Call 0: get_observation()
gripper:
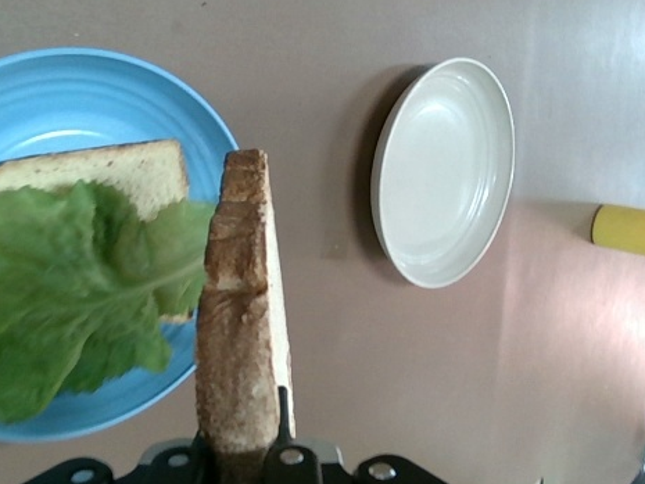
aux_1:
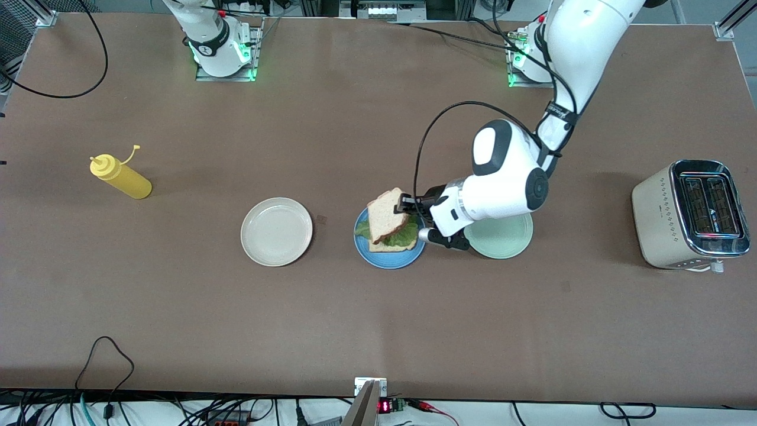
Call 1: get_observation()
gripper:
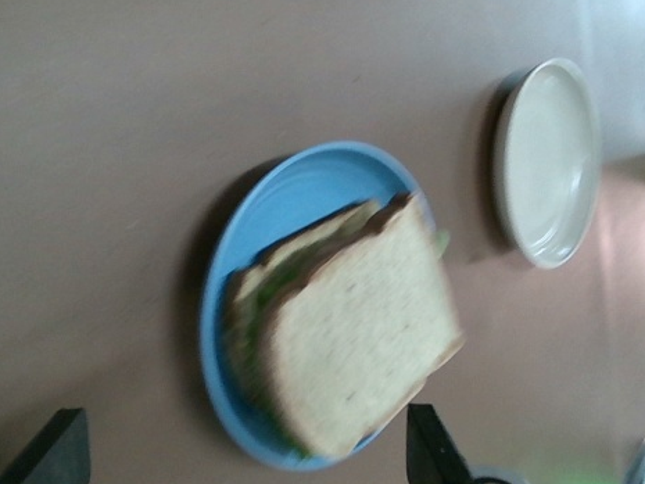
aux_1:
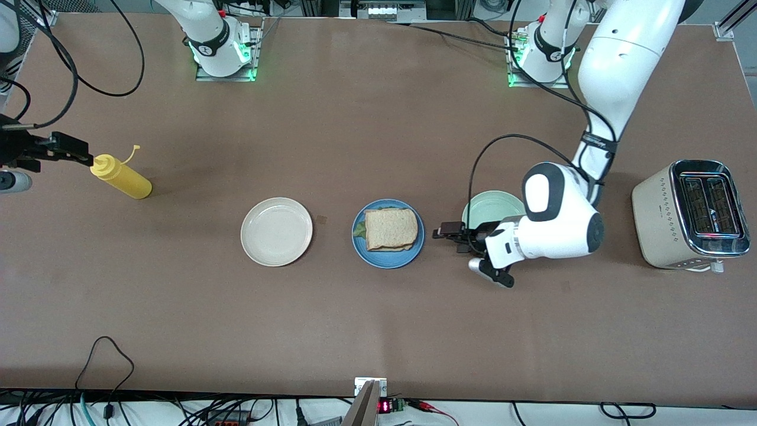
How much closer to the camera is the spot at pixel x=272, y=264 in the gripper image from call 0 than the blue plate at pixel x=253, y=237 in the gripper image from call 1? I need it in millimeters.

146 mm

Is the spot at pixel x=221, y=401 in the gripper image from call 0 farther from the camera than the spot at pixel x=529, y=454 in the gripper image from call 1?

no

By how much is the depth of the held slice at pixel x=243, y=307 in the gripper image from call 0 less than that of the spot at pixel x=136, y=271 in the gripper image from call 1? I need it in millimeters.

137 mm

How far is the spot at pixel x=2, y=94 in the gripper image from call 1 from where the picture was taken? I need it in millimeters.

218 mm

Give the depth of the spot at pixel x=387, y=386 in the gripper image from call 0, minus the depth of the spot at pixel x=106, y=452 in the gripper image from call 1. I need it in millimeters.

254 mm

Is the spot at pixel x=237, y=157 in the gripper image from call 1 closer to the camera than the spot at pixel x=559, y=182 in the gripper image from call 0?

yes

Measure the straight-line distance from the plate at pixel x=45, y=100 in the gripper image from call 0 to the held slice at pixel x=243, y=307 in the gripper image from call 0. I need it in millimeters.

185 mm

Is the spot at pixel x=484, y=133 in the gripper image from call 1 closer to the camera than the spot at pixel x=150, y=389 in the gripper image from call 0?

no

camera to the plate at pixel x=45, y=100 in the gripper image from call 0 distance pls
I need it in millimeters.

248 mm

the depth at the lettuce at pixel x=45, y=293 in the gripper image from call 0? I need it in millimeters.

245 mm

